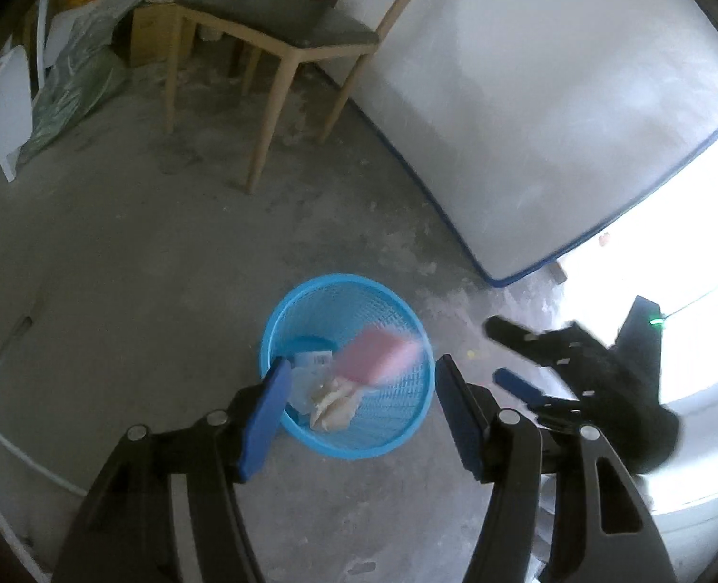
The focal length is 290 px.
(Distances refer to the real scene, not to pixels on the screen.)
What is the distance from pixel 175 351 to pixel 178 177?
0.42 meters

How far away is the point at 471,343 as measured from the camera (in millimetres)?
767

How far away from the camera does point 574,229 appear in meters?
0.65

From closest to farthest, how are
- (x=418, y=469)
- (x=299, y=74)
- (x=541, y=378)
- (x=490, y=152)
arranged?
(x=418, y=469) < (x=490, y=152) < (x=541, y=378) < (x=299, y=74)

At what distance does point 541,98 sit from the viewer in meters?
0.55

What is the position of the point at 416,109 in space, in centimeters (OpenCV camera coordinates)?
(19.1, -61.2, 83.6)

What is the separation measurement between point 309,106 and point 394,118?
0.31 metres

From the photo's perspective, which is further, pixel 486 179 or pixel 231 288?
pixel 486 179

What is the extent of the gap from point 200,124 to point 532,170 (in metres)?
0.96

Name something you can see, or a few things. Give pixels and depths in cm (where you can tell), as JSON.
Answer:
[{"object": "wooden chair", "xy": [277, 49], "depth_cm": 32.8}, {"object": "pink sponge", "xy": [377, 360]}, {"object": "round blue mesh basket", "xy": [401, 315]}]

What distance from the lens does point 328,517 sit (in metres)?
0.43

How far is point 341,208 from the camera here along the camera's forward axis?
2.460 feet

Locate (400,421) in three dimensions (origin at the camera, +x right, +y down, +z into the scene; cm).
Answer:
(6.0, 18.9, 39.4)

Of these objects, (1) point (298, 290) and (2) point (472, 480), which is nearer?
(1) point (298, 290)

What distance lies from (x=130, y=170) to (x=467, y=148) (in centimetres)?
95.2

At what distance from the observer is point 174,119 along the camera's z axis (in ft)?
2.05

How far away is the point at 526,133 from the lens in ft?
2.08

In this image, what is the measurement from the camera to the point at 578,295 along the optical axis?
130.9 cm
